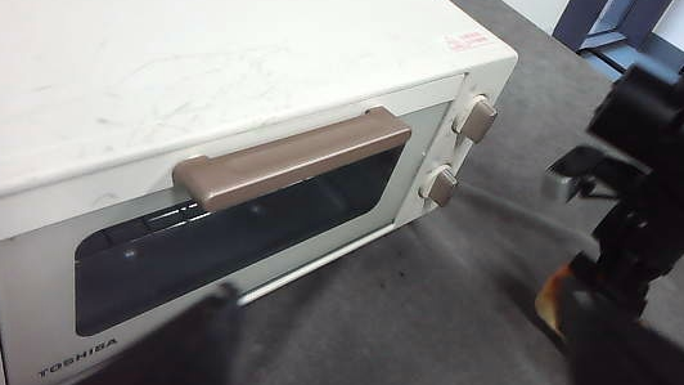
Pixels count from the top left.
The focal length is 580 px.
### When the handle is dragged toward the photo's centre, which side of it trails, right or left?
Left

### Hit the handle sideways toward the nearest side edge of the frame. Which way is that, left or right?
Left

